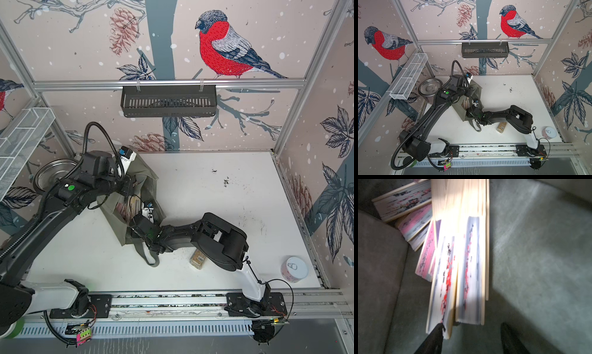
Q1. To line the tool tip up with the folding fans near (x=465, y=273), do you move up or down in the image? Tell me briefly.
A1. That's a move up.

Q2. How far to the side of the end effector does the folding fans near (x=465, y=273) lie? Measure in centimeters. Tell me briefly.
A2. Best guess: 0.7 centimetres to the left.

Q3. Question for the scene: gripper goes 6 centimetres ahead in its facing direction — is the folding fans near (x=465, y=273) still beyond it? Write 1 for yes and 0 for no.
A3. 0

